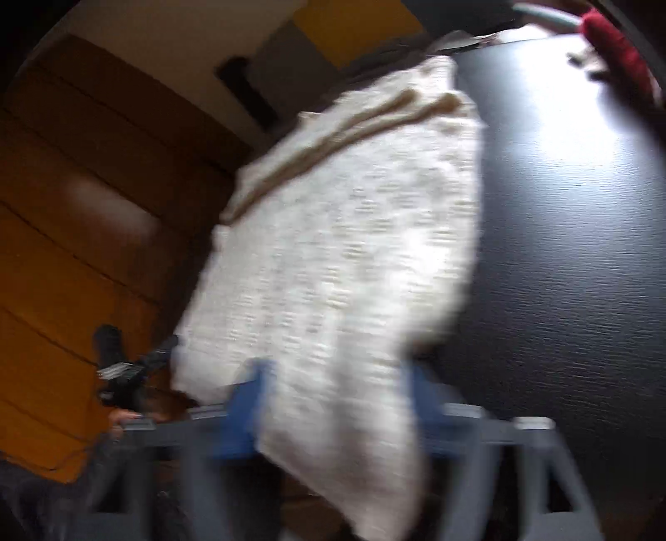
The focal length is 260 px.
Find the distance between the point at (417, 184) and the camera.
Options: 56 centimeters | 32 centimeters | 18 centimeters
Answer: 18 centimeters
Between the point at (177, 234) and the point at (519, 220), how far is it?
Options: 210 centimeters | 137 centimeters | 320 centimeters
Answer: 137 centimeters
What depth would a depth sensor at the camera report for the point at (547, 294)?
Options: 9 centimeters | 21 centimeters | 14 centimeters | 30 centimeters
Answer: 9 centimeters
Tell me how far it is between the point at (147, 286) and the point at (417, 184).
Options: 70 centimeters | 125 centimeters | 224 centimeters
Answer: 125 centimeters
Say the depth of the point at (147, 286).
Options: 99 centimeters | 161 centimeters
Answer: 99 centimeters
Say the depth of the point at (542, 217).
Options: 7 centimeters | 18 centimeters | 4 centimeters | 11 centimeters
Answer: 11 centimeters
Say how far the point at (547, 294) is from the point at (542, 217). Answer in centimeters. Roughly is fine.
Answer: 5 centimeters
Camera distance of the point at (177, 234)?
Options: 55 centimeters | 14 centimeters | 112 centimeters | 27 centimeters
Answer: 112 centimeters
